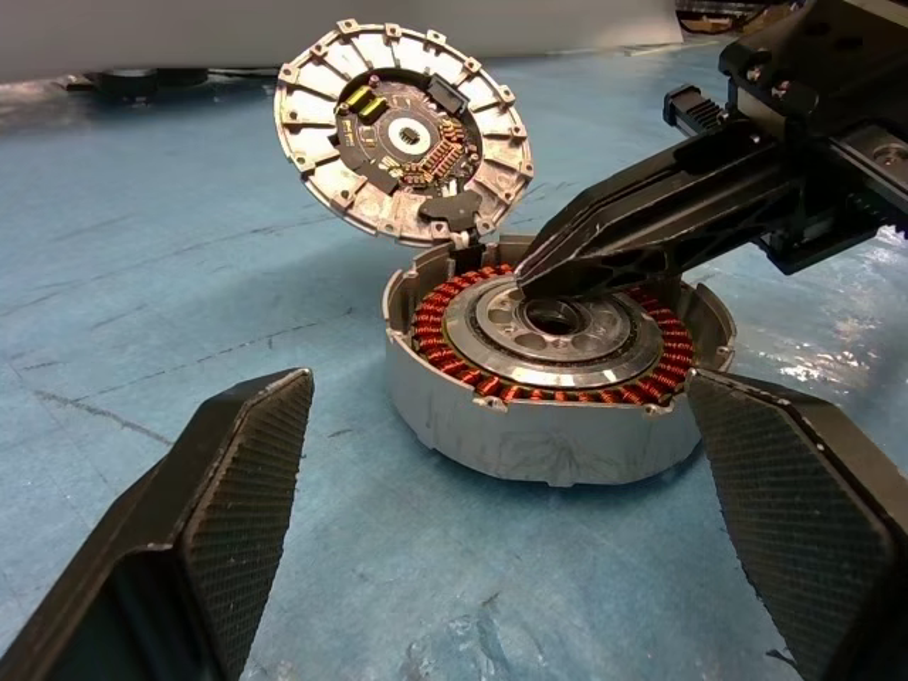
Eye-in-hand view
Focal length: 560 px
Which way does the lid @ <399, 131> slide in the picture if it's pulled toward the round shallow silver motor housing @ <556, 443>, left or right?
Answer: right
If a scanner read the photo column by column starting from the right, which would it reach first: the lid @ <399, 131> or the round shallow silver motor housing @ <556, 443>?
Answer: the round shallow silver motor housing
